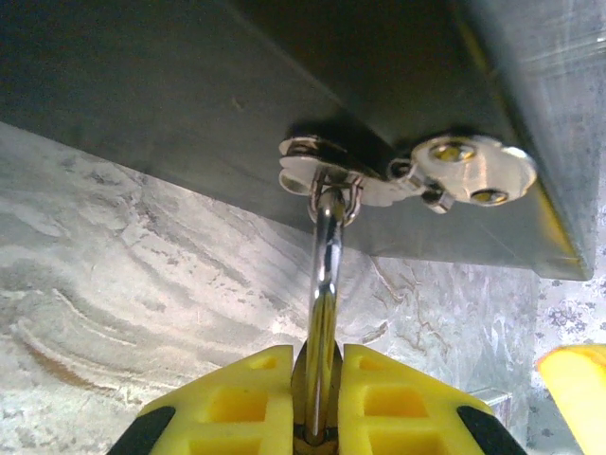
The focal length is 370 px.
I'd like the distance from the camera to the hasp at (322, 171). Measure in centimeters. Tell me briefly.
Relative to the camera, the hasp at (322, 171) sits at a depth of 6.2 cm.
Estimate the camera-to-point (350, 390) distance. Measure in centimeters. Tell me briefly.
The distance between the lens and point (350, 390) is 6.8 cm.
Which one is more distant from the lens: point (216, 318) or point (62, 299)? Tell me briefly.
Between point (216, 318) and point (62, 299), the more distant from the lens is point (216, 318).
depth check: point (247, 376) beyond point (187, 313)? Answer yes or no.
no
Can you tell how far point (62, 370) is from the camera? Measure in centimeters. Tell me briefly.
The z-distance from the camera to point (62, 370) is 8.1 cm.
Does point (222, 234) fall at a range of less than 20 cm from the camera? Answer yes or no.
yes
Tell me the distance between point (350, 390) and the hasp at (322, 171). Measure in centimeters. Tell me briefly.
The distance separating point (350, 390) and the hasp at (322, 171) is roughly 4.0 cm.
